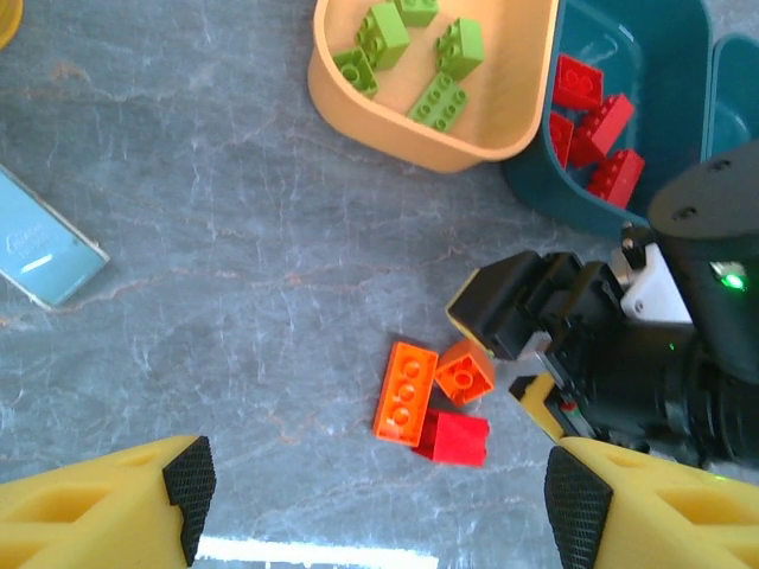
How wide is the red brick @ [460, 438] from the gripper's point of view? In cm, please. about 4.3 cm
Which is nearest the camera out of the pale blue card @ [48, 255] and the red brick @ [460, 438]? the pale blue card
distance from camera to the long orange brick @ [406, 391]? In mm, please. about 318 mm
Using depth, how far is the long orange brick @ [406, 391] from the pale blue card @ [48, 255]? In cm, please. about 22.0 cm
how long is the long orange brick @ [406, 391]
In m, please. about 0.065 m
